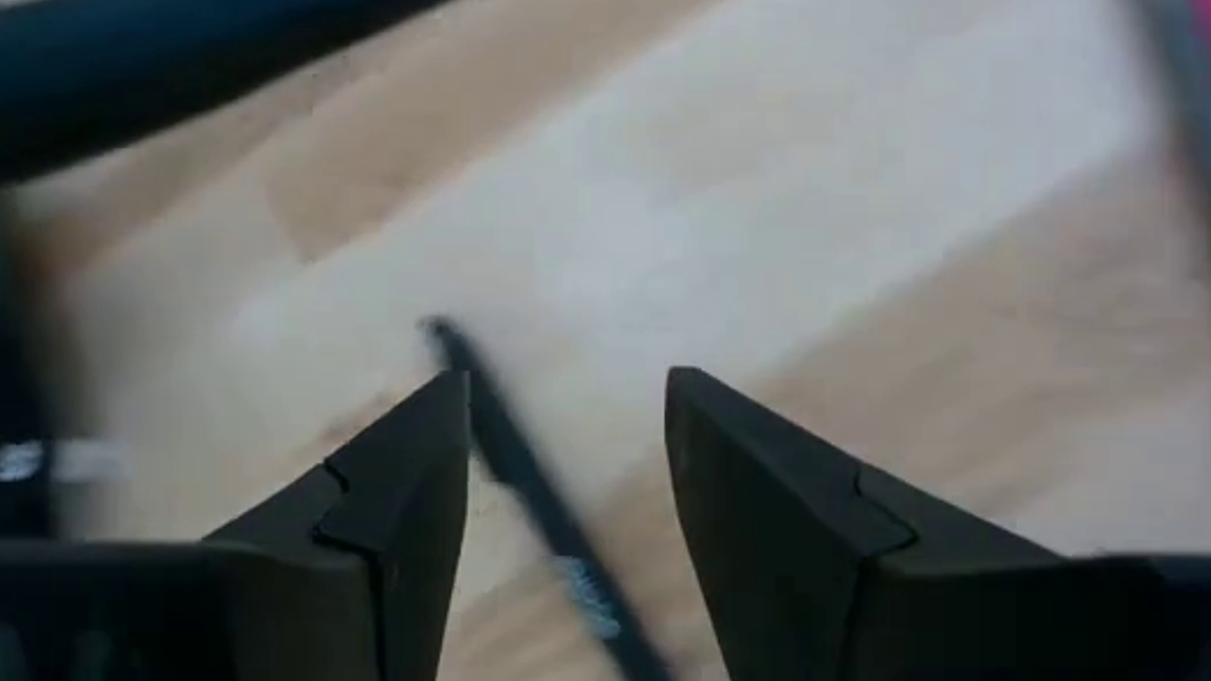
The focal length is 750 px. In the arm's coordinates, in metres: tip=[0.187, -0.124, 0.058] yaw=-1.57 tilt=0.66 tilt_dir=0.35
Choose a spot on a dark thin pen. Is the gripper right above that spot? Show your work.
Dark thin pen: pixel (533, 501)
Where the gripper would land: (626, 435)
Error right in the image ≈ -0.022 m
Error up in the image ≈ -0.016 m
Image right, in the arm's axes = (cos(yaw), sin(yaw)) = (cos(-1.57), sin(-1.57)) = (0.001, -1.000)
Image up, in the arm's axes = (-sin(yaw), cos(yaw)) = (1.000, 0.001)
Move = error right × image right + error up × image up = -0.022 × (0.001, -1.000) + (-0.016) × (1.000, 0.001) = (-0.016, 0.022) m
New position = tip + move = (0.187, -0.124) + (-0.016, 0.022) = (0.171, -0.102) m
Length of the move = √((-0.016)² + 0.022²) = 0.027 m
Lined up (within 0.02 m)? 0.027 ≥ 0.02, so no
